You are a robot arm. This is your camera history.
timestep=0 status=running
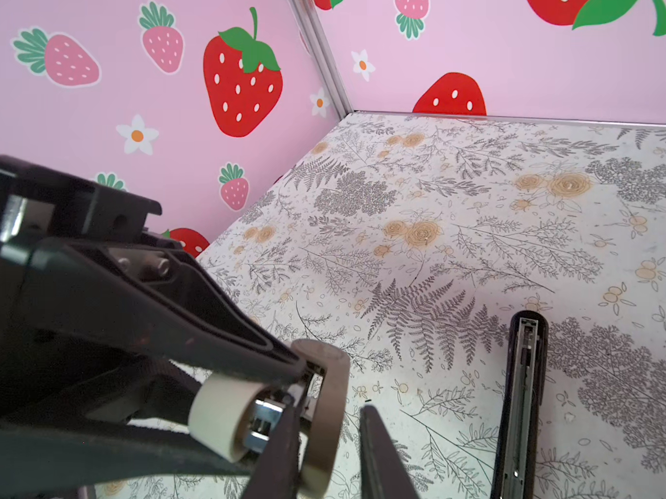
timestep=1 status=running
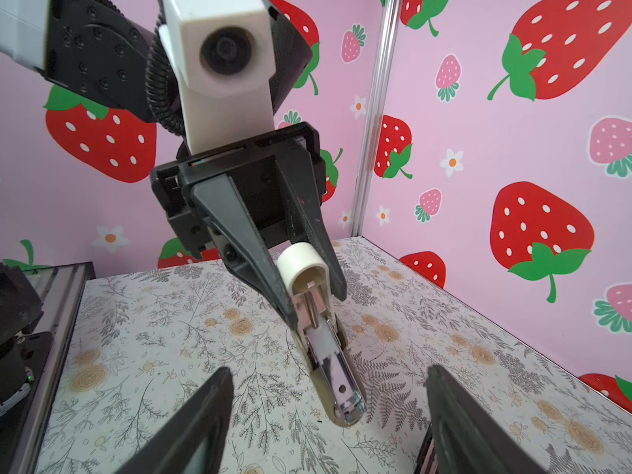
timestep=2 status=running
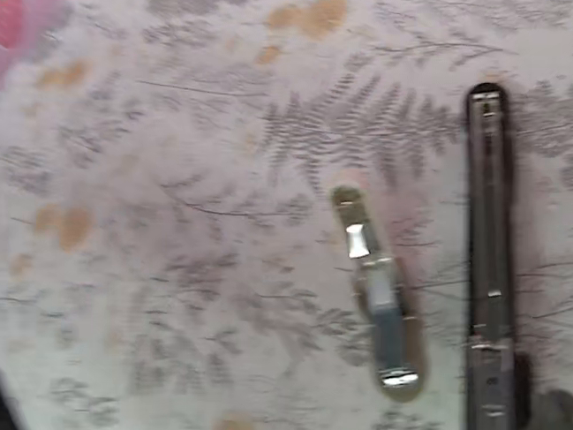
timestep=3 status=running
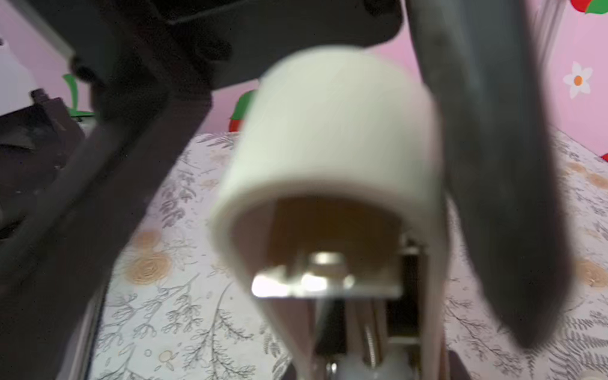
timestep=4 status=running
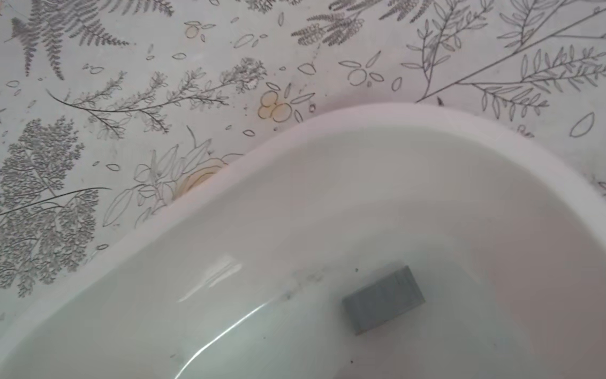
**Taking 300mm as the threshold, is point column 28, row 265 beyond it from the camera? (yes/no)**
no

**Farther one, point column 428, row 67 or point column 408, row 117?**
point column 428, row 67

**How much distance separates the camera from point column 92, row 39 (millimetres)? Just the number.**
216

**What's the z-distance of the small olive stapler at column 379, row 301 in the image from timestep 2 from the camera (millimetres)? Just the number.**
338

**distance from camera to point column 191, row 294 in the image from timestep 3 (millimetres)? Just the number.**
395

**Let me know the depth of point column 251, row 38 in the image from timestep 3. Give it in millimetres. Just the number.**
95

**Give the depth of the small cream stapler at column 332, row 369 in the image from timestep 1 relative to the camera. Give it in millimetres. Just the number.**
144

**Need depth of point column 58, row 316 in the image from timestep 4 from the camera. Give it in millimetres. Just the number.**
91

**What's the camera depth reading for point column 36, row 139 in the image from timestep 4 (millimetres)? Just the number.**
205

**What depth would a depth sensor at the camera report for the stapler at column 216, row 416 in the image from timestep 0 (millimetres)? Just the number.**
95

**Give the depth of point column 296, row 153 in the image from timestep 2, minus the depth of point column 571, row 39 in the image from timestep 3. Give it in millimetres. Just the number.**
-238

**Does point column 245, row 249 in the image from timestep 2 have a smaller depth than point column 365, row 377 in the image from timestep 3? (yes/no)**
no

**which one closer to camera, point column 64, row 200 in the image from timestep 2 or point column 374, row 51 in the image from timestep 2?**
point column 374, row 51 in the image from timestep 2

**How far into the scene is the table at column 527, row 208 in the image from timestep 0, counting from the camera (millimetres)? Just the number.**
387

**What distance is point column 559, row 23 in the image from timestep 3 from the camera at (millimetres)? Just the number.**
689

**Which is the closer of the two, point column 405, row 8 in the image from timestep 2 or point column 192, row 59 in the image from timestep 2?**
point column 405, row 8 in the image from timestep 2

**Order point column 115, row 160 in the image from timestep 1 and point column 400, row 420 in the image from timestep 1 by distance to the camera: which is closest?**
point column 400, row 420 in the image from timestep 1

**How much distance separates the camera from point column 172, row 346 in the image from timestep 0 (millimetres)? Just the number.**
95

